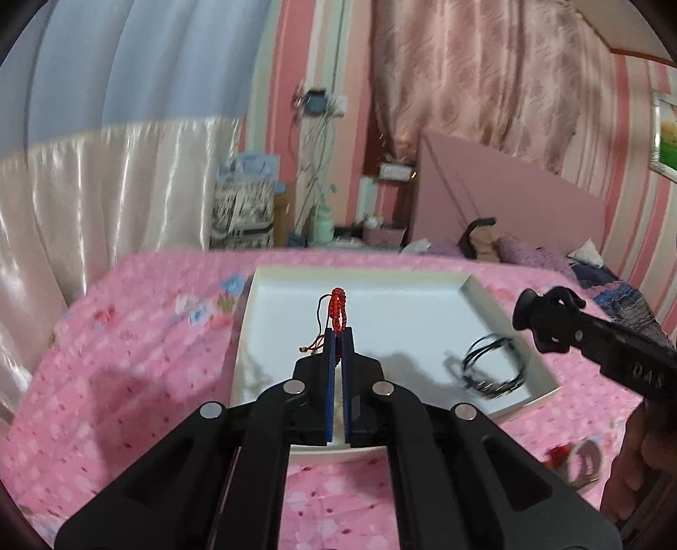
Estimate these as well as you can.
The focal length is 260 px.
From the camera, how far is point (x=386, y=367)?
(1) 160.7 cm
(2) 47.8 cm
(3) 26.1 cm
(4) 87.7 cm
3

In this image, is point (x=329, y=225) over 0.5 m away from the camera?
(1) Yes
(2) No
1

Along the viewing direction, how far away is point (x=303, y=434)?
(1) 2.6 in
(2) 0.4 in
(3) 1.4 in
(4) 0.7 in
1

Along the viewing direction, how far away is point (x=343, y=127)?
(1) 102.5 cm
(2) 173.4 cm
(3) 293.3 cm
1

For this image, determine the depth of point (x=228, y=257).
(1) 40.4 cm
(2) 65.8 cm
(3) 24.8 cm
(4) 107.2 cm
1

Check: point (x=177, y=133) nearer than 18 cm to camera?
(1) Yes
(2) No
2

